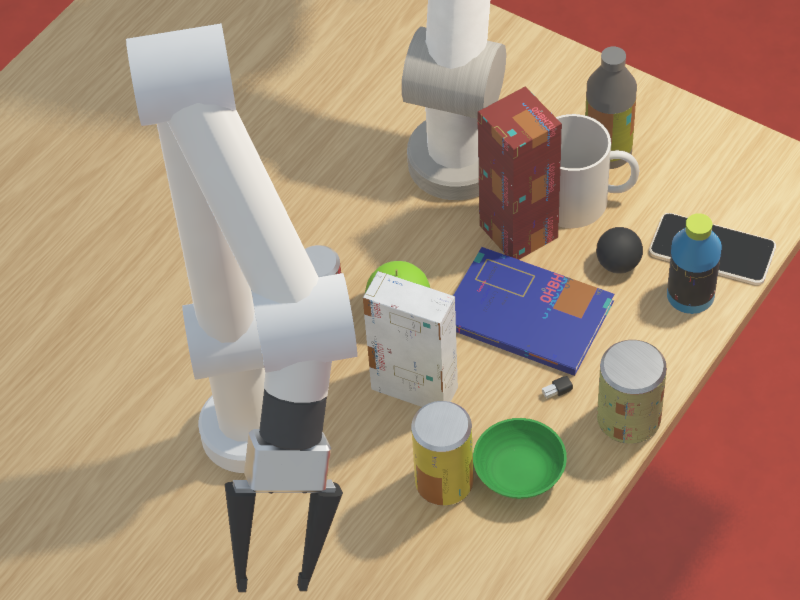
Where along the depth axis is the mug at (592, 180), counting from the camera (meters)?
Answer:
2.48 m.
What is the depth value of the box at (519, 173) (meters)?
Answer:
2.38 m.
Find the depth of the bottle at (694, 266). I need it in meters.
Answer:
2.38 m.
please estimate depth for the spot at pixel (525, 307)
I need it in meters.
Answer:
2.46 m.
